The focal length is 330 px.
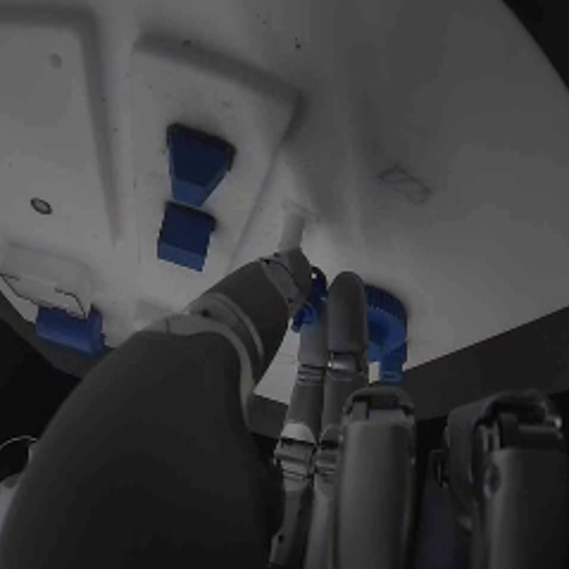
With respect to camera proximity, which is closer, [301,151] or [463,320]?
[301,151]

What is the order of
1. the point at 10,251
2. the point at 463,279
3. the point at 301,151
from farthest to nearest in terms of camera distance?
the point at 10,251
the point at 463,279
the point at 301,151

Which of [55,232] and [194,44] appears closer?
[194,44]

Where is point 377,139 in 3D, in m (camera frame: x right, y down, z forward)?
(0.033, -0.042, 0.113)

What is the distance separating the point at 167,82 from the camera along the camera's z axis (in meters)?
0.09

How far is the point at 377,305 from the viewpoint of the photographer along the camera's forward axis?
0.18m

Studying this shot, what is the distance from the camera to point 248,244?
17.1 cm

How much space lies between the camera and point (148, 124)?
0.11 meters

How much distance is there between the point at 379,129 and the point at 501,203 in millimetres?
56

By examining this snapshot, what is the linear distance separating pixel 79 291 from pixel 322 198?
6.91 inches

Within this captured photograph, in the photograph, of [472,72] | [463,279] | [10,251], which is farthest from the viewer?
[10,251]

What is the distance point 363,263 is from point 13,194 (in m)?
0.19

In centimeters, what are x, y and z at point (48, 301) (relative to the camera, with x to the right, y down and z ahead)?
(-18.8, 0.1, 22.1)

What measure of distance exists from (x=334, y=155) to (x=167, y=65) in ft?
0.21

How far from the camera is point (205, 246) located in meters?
0.14

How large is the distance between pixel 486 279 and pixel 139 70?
0.546ft

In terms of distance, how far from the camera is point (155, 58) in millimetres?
89

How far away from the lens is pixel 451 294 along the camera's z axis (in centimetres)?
17.1

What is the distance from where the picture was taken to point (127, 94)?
10.8cm

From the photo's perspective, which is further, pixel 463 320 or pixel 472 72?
pixel 463 320

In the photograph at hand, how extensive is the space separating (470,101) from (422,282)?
3.53 inches

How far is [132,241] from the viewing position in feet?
0.59

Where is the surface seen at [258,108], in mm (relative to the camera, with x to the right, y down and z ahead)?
(-7, -45, 101)
